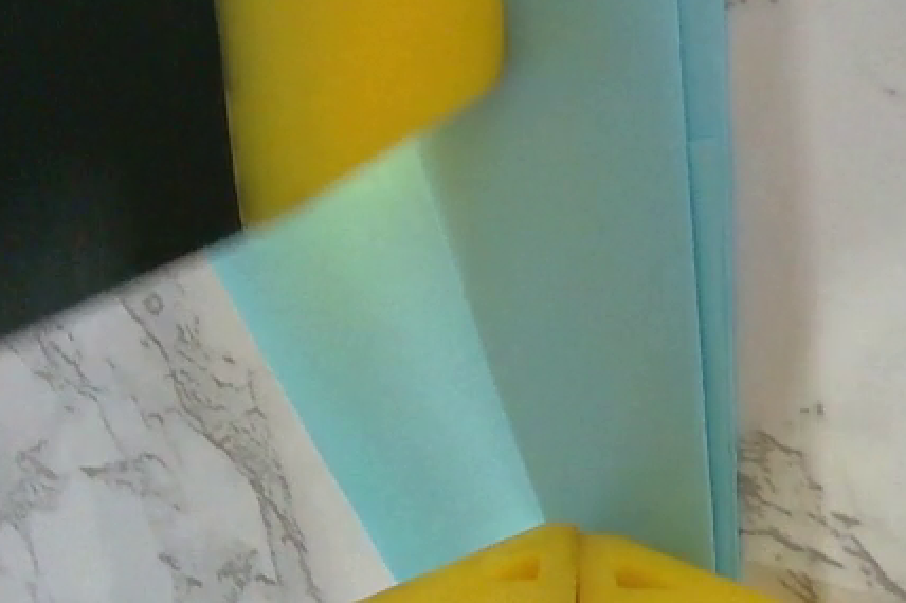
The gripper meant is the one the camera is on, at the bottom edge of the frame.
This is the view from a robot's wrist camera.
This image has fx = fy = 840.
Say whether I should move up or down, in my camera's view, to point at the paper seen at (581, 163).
Up
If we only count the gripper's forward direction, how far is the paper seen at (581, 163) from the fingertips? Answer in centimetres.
2.0 cm
